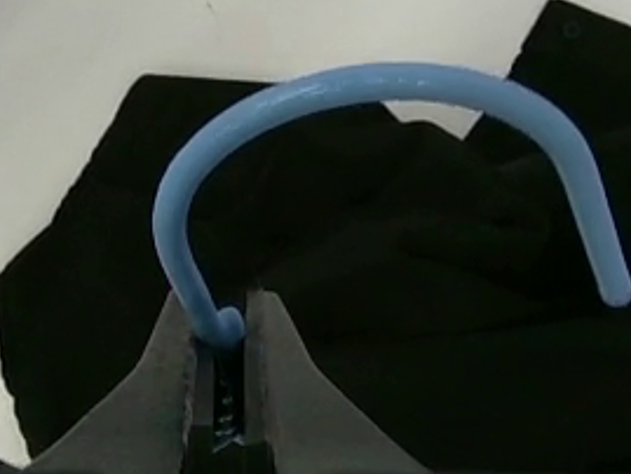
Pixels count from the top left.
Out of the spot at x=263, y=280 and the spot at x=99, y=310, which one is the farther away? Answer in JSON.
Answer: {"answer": "spot at x=99, y=310"}
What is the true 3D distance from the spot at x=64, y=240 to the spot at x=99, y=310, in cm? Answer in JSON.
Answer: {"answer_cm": 5.2}
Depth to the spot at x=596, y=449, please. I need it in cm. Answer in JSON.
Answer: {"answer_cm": 46.5}
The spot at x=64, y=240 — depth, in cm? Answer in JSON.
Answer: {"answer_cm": 56.1}
